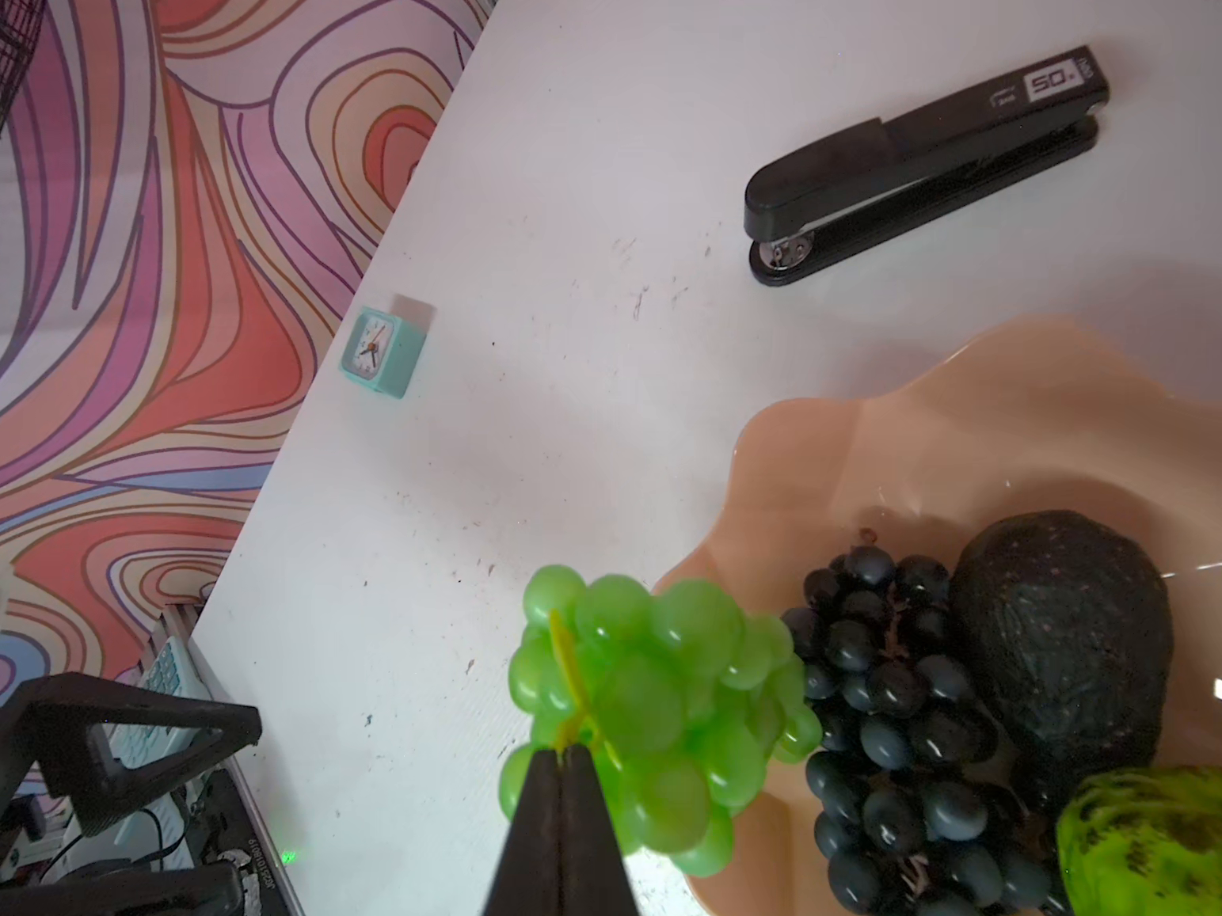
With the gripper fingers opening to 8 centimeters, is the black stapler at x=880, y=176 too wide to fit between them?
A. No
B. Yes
A

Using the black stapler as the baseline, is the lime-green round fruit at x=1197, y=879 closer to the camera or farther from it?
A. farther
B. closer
B

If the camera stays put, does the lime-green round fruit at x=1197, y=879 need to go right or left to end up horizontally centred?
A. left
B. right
A

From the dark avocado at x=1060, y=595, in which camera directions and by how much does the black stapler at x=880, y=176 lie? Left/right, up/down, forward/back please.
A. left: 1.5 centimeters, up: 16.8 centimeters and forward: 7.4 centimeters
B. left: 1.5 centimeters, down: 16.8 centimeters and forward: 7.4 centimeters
A

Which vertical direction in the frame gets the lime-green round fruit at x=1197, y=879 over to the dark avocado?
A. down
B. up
B

